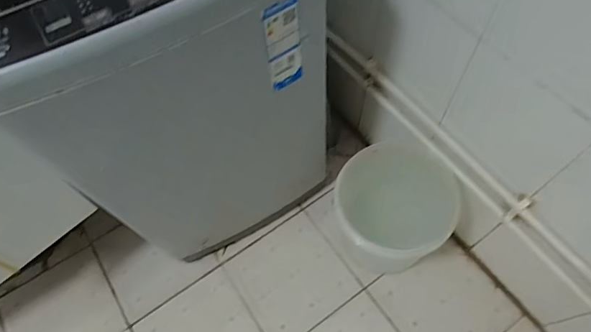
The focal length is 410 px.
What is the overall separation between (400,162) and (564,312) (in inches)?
21.23

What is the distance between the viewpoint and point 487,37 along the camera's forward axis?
2.356 ft

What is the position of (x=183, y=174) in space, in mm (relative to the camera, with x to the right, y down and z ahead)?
(-312, 23, 1149)

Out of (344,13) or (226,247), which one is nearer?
(344,13)

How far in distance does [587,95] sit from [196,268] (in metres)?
1.020

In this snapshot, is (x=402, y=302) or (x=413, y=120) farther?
(x=402, y=302)

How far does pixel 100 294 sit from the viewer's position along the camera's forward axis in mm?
1181

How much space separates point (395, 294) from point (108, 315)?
0.803m

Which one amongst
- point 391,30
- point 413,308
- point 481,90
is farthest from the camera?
point 413,308

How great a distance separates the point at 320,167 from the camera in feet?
3.958

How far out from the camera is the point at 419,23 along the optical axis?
2.840ft

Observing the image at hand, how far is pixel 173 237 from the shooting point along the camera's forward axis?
46.58 inches

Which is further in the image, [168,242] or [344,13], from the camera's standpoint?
[168,242]

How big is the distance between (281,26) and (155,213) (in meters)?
0.734

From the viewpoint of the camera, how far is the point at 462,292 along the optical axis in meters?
1.104

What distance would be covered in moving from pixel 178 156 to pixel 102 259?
408 mm

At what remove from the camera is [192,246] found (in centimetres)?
119.4

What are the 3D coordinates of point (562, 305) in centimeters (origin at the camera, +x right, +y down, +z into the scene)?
(65.9, 34.5, 102.1)

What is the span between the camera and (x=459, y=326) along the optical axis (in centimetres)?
107.0

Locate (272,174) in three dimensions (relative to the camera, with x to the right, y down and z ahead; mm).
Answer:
(-67, 26, 1219)

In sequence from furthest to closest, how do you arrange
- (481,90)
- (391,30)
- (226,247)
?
(226,247) > (391,30) > (481,90)

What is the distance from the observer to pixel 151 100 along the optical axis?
99.3 centimetres

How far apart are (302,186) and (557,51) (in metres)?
0.744
